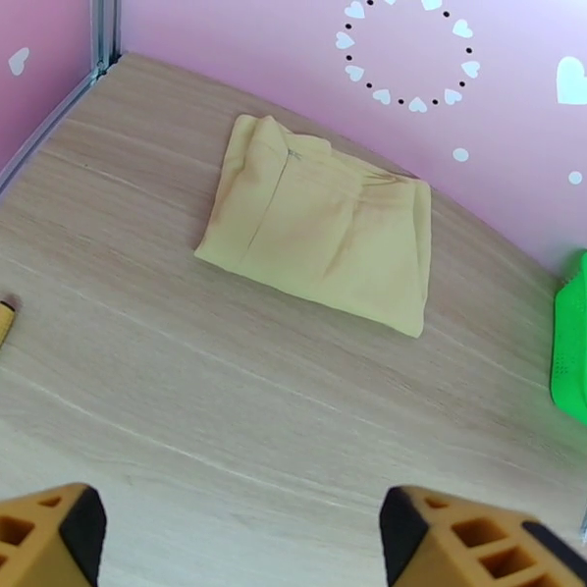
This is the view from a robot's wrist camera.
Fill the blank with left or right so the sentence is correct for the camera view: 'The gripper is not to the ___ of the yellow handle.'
left

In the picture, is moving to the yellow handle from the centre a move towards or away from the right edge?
away from

